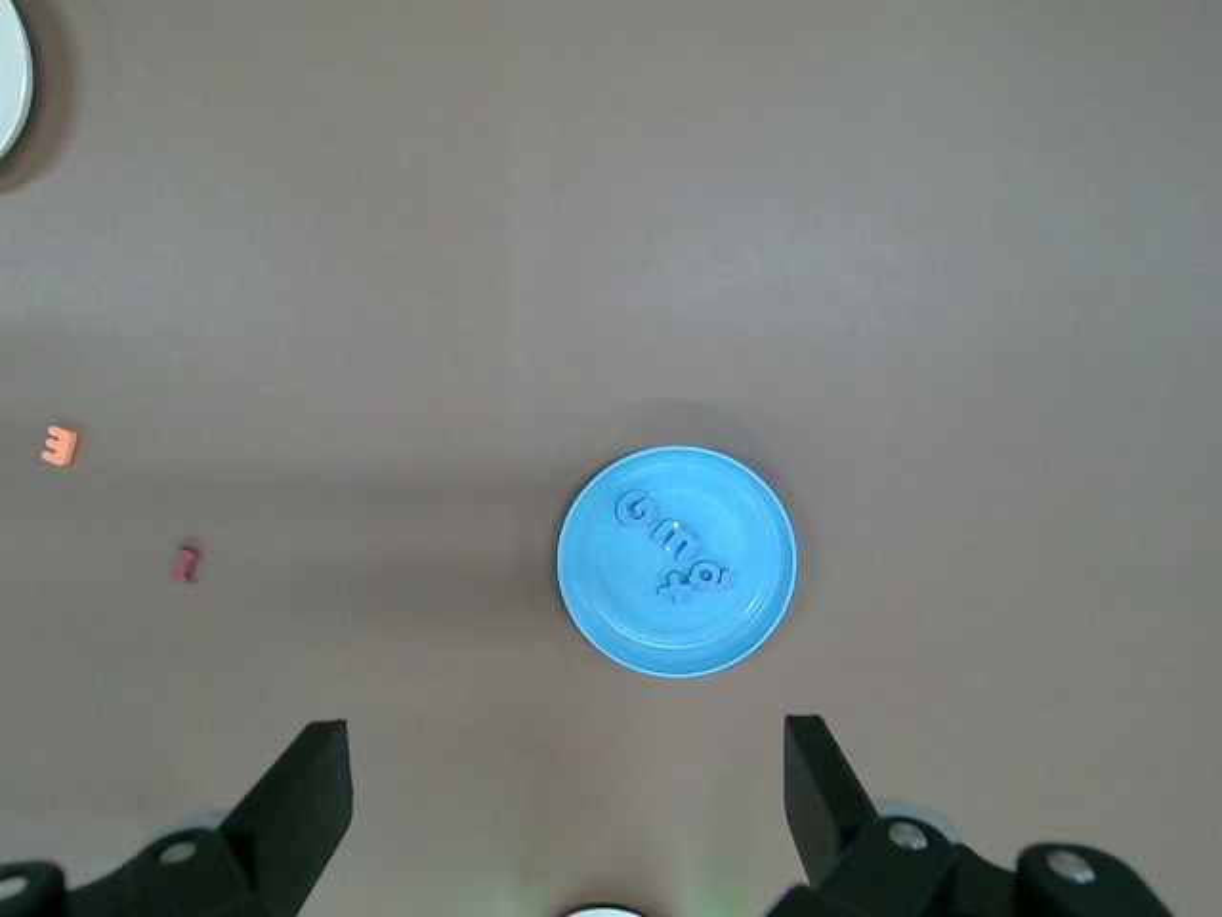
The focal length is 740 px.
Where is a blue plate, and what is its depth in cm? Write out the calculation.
Location: (676, 558)
Edges: (558, 562), (795, 562)
Size in pixels = 795 − 558 = 237 px
True size ≈ 19.7 cm
Distance from the camera = focal length × true size / size in pixels = 740 × 19.7 / 237 = 61.5 cm
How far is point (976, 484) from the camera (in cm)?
61.8
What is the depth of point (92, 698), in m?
0.68
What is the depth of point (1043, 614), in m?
0.63
